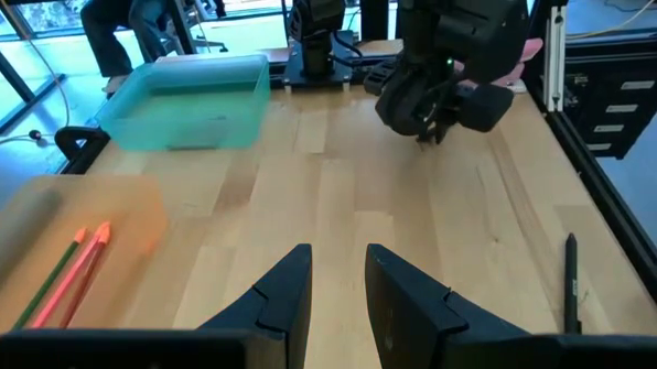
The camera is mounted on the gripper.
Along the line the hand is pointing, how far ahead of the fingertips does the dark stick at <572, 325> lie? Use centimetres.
For the fingertips to be even with the dark stick at <572, 325>, the arm must advance 16.8 centimetres.
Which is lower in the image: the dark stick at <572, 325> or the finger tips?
The dark stick at <572, 325> is lower in the image.
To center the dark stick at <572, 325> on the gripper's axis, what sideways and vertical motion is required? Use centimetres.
The in-plane displacement from the gripper axis to the dark stick at <572, 325> amounts to 23.1 centimetres right and 16.0 centimetres down.
